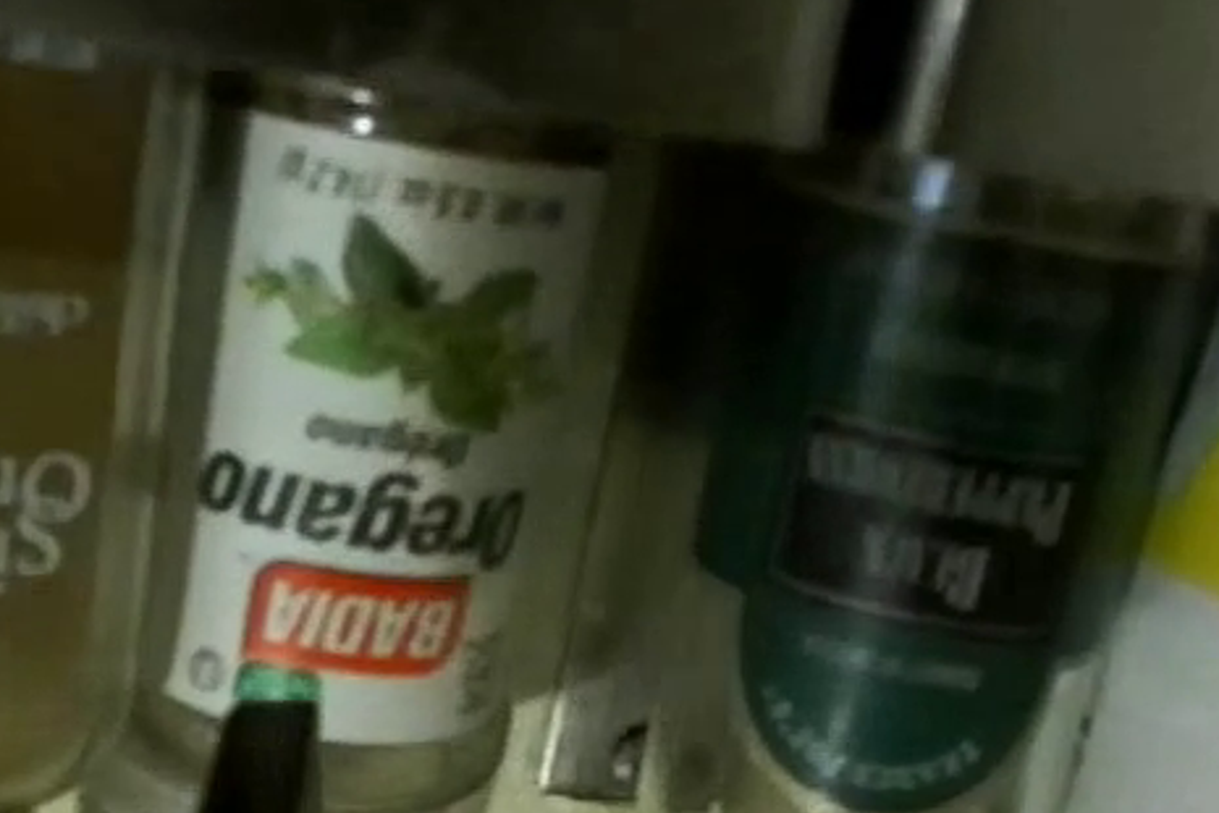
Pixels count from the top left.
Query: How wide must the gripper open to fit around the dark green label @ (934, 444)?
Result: 1.6 inches
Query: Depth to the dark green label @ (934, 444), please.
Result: 7.0 inches
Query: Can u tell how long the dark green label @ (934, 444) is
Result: 2.2 inches
